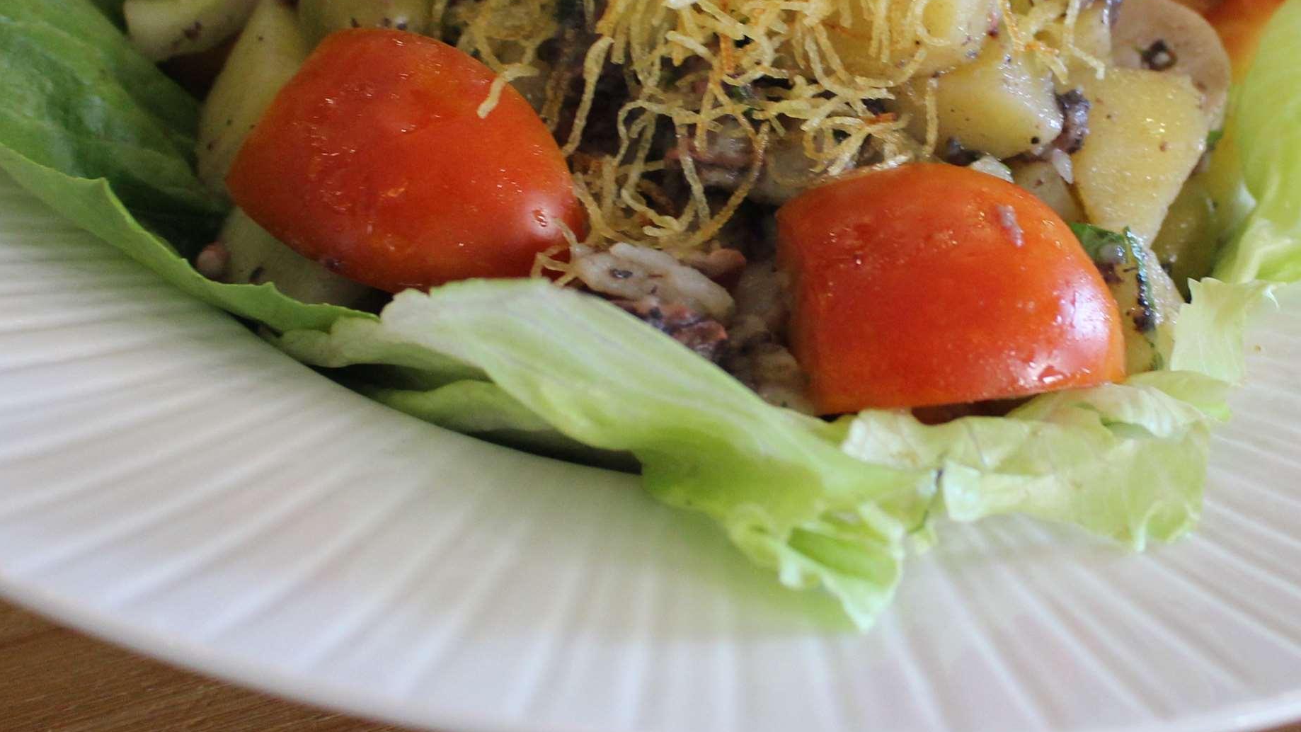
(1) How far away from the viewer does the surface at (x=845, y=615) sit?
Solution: About 0.381 meters.
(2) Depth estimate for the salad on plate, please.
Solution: About 0.456 meters.
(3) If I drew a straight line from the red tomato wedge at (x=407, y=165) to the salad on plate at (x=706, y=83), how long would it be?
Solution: About 0.046 meters.
